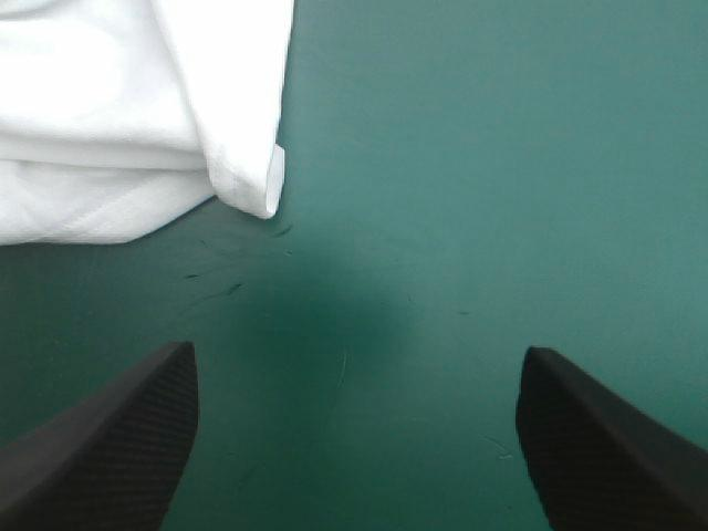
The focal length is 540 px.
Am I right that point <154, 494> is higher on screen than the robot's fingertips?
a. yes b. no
b
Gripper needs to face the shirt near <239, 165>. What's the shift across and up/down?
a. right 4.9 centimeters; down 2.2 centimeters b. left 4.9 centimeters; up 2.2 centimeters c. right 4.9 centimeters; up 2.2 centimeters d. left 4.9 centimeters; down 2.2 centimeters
b
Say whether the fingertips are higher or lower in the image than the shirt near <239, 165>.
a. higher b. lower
b
